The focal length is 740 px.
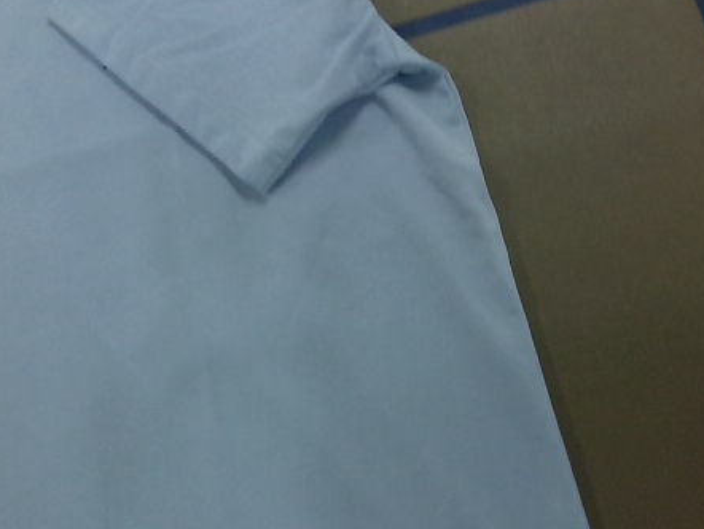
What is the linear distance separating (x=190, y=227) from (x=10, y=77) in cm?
14.8

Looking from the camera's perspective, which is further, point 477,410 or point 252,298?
point 252,298

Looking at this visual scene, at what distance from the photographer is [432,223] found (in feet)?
1.088

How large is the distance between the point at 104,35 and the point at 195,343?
18.2 centimetres

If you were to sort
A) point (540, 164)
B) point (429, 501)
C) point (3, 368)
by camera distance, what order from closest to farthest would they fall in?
1. point (429, 501)
2. point (540, 164)
3. point (3, 368)

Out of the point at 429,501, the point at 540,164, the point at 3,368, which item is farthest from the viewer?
the point at 3,368

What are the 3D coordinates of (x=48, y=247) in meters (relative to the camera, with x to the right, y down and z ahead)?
(-0.153, -0.008, 0.369)

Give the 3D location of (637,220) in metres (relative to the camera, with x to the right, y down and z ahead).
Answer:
(0.122, -0.019, 0.314)

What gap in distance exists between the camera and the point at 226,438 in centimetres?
32.7

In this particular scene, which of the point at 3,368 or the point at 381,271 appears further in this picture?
the point at 3,368

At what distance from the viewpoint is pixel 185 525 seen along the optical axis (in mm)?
321

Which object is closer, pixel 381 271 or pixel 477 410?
pixel 477 410

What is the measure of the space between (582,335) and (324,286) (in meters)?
0.113

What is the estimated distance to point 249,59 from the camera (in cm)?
37.1

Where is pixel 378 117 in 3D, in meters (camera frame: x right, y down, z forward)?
(0.013, -0.071, 0.351)

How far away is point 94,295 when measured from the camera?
357mm

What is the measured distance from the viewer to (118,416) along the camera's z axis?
13.34 inches

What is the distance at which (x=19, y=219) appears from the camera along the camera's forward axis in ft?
1.236

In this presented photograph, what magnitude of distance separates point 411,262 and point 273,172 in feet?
0.259

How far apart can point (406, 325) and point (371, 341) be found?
0.055 ft

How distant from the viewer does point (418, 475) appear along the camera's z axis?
307 mm

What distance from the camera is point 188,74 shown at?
378 mm

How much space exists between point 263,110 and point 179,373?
0.132m
